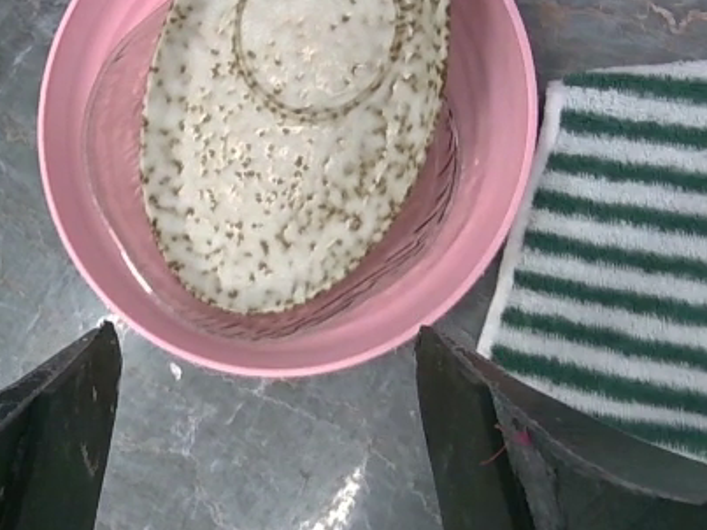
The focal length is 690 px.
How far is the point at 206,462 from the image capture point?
0.301 meters

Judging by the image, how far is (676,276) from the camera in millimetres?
263

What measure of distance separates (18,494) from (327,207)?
191mm

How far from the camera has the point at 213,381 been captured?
11.78 inches

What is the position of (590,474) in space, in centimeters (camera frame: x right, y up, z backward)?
(2.5, -2.2, -7.6)

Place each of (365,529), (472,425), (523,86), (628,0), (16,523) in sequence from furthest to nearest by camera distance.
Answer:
(365,529)
(628,0)
(523,86)
(472,425)
(16,523)

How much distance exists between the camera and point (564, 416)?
0.321 ft

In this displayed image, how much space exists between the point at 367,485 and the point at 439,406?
0.174 meters

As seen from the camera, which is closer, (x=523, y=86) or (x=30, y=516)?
(x=30, y=516)

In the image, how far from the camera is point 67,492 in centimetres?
10.7

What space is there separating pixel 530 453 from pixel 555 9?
23.3 centimetres

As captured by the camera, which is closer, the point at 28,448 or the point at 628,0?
the point at 28,448

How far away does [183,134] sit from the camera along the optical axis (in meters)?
0.275

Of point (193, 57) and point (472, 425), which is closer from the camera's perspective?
point (472, 425)

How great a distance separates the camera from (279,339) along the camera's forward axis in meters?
0.275

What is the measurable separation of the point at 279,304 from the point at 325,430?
0.199 ft

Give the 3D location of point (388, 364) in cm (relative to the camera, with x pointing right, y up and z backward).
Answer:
(1.4, -4.1, -28.9)

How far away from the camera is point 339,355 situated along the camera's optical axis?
264mm

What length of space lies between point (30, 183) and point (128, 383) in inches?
4.12

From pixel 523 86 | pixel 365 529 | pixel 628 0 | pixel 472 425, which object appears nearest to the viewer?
pixel 472 425

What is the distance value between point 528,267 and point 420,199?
52 mm

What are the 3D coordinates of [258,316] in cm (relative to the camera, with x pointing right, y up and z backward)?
(-3.9, -2.1, -28.0)

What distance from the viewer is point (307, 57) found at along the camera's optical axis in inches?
10.23
